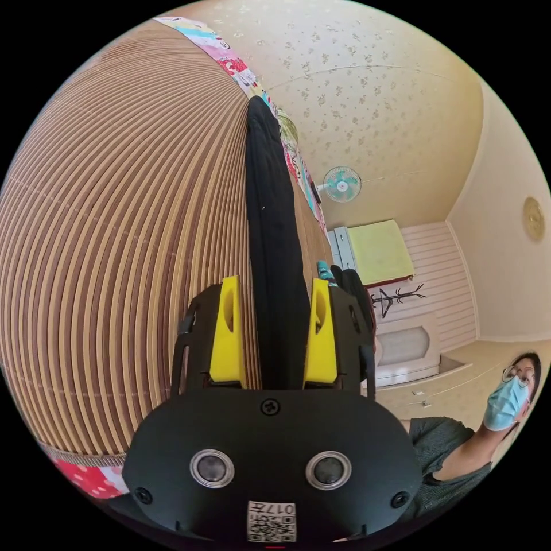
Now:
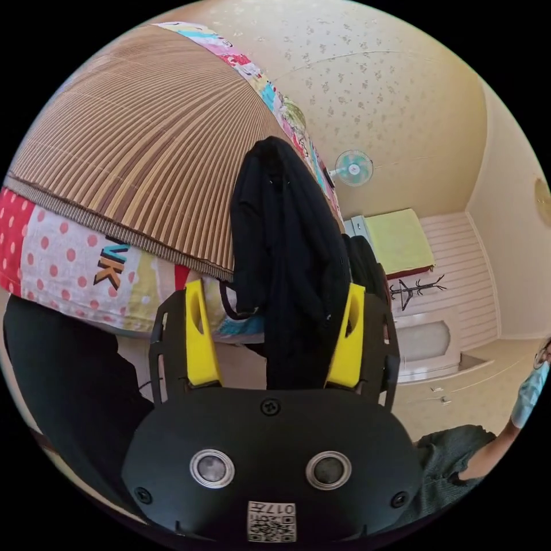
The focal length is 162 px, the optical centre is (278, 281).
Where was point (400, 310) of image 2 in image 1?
[381, 317]
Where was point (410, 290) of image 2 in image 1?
[390, 299]
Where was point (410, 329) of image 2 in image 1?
[390, 334]
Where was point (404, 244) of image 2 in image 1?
[385, 255]
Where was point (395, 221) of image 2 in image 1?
[376, 232]
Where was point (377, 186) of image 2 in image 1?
[362, 199]
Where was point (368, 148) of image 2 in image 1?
[356, 163]
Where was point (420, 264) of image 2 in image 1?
[400, 274]
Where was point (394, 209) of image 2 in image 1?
[375, 220]
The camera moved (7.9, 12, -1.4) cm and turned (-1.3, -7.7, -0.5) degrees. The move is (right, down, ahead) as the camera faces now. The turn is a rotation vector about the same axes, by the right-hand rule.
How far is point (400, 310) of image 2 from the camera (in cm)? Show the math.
Same point in image 1: (381, 317)
Lens distortion: too large to triangulate
Estimated depth ≈ 218.8 cm
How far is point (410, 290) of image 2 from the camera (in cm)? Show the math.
Same point in image 1: (390, 299)
Lens distortion: too large to triangulate
Estimated depth ≈ 211.1 cm
